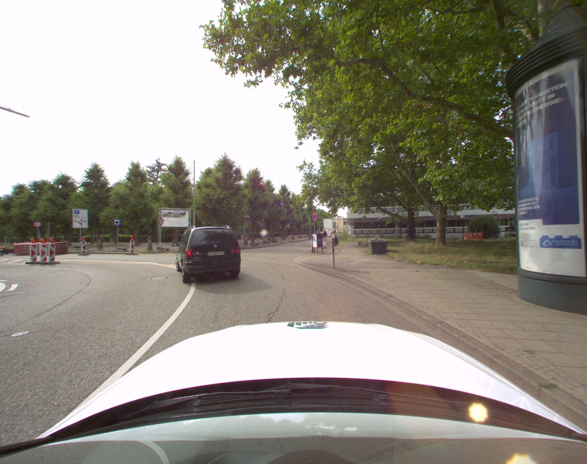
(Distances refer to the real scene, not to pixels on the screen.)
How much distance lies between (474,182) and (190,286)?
317 inches

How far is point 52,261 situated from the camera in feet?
51.2

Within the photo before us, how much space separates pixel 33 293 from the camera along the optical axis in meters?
7.34

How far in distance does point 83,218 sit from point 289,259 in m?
26.1

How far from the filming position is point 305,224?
67.4m

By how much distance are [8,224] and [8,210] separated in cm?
231

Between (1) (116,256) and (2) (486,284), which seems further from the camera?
(1) (116,256)

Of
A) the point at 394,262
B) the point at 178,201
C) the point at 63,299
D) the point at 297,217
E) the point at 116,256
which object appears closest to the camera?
the point at 63,299

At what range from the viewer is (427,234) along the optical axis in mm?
39517

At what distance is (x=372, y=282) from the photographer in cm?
635

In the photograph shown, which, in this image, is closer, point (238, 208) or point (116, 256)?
point (116, 256)

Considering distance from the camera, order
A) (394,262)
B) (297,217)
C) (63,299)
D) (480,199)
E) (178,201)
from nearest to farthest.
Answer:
(480,199), (63,299), (394,262), (178,201), (297,217)

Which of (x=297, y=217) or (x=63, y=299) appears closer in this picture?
(x=63, y=299)

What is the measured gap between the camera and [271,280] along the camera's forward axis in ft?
24.7

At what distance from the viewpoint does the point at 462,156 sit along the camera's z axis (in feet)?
20.9

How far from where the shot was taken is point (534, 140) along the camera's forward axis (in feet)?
13.5

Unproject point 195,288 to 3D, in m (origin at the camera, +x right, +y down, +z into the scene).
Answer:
(-2.69, 1.52, 6.86)

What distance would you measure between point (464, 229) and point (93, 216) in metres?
54.2

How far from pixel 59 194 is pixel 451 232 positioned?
5918cm

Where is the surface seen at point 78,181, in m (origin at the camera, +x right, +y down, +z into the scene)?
(-28.20, -6.55, 33.47)

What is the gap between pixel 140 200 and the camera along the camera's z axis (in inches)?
1199

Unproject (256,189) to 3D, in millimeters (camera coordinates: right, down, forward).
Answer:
(-4999, -5656, 33279)

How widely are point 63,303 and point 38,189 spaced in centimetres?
4792
